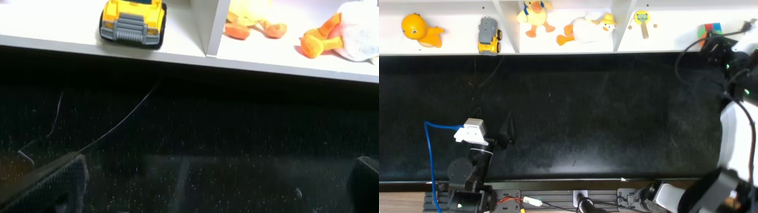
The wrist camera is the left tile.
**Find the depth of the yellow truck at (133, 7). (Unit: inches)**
10.1 inches.

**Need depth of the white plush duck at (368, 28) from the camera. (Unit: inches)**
12.8 inches.

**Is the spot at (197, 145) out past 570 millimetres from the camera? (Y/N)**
N.

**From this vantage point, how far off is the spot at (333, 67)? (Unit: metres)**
0.333 metres.

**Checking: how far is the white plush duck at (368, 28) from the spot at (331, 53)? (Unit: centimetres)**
5.3 centimetres.

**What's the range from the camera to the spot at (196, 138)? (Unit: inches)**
12.8 inches.

